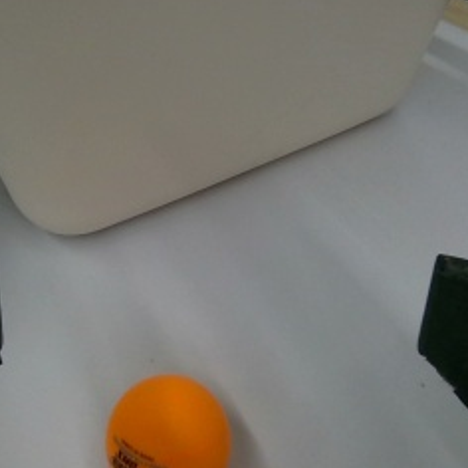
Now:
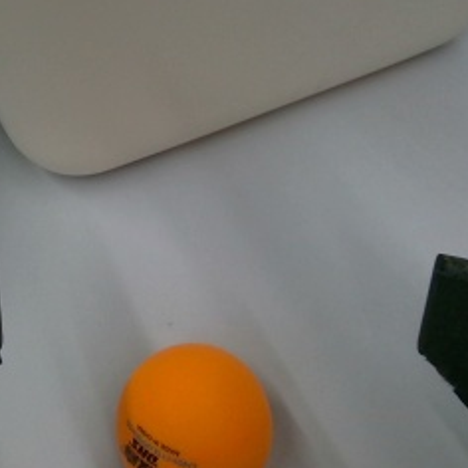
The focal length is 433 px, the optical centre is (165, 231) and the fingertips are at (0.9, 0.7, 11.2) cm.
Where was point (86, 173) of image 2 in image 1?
[83, 232]
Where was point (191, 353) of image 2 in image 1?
[165, 382]
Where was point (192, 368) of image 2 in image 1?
[165, 393]
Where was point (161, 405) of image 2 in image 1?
[140, 422]
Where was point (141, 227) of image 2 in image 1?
[130, 277]
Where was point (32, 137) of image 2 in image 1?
[35, 201]
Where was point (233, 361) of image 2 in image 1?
[201, 388]
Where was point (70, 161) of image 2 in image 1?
[68, 221]
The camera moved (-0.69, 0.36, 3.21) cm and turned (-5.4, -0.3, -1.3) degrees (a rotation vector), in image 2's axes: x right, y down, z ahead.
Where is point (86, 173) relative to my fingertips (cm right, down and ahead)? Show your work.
In image 1: (83, 232)
Lens distortion: small
Corrected for the turn = (83, 232) rotated by (5.4, 0.3, 1.3) degrees = (85, 189)
Shift in y = 189 - 173 = 16 px
Pixels from centre = 189 - 231 = -42 px
Depth = (focal length × move down - pixels from centre × move ahead) / shift = (433 × 0.36 - (-42) × 3.21) / 16 = (155.88 - (-134.82)) / 16 = 290.7 / 16 = 18.2 cm
Right of the camera = (x - centre x) × depth / focal length = (86 - 165) × 18.2 / 433 = -3.3 cm
Down from the camera = (y - centre y) × depth / focal length = (173 - 231) × 18.2 / 433 = -2.4 cm
From the fingertips = (right, down, depth) - fingertips = (-3.3, -2.4, 18.2) - (0.9, 0.7, 11.2) = (-4.2, -3.1, 7.0) cm
Would the fingertips close on that exact spot? no
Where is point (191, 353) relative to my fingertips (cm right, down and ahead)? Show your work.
In image 1: (165, 382)
Lens distortion: small
Corrected for the turn = (165, 382) rotated by (5.4, 0.3, 1.3) degrees = (164, 338)
Shift in x = 164 - 191 = -27 px
Pixels from centre = 164 - 165 = -1 px
Depth = (focal length × move right - pixels from centre × move ahead) / shift = (433 × (-0.69) - (-1) × 3.21) / (-27) = (-298.77 - (-3.21)) / (-27) = -295.56 / (-27) = 10.9 cm
Right of the camera = (x - centre x) × depth / focal length = (191 - 165) × 10.9 / 433 = 0.7 cm
Down from the camera = (y - centre y) × depth / focal length = (353 - 231) × 10.9 / 433 = 3.1 cm
From the fingertips = (right, down, depth) - fingertips = (0.7, 3.1, 10.9) - (0.9, 0.7, 11.2) = (-0.2, 2.4, -0.3) cm
Would the fingertips close on that exact spot? no
